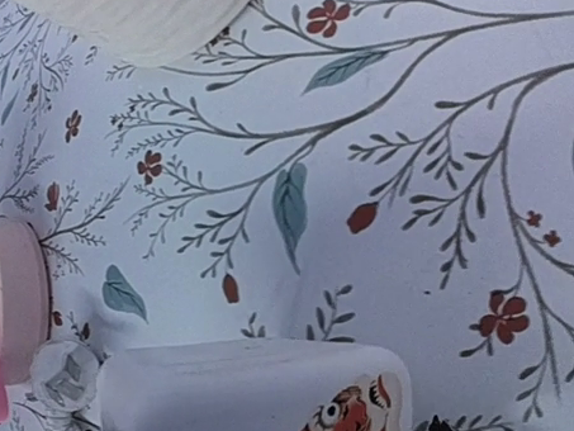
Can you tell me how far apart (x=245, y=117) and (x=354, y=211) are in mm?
53

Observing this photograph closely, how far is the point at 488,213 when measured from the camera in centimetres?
10.3

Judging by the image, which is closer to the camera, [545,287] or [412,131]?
[545,287]

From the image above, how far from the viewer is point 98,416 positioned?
0.558ft

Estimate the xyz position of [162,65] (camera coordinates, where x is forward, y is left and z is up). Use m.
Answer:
(0.166, 0.050, 0.062)

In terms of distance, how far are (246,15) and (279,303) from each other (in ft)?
0.348

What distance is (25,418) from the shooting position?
0.682ft

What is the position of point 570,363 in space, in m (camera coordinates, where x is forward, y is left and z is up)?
(0.087, -0.071, -0.035)

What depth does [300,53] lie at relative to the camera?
138mm

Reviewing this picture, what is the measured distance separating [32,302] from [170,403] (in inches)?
6.57

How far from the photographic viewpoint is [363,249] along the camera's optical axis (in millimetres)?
120

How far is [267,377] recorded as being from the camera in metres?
0.071

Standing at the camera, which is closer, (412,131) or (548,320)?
(548,320)

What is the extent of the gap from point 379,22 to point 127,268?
13.3 centimetres

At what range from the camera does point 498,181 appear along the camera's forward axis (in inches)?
4.04

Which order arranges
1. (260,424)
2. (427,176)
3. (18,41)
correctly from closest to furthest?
(260,424) < (427,176) < (18,41)

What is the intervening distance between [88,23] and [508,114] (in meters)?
0.139

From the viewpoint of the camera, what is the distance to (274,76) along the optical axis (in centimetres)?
14.3

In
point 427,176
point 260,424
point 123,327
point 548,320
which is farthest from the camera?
point 123,327

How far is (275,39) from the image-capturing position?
144mm

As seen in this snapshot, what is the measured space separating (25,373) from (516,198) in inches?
8.96

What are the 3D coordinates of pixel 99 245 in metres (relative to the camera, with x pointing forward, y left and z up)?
(0.181, 0.084, -0.013)

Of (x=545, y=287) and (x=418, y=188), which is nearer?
(x=545, y=287)
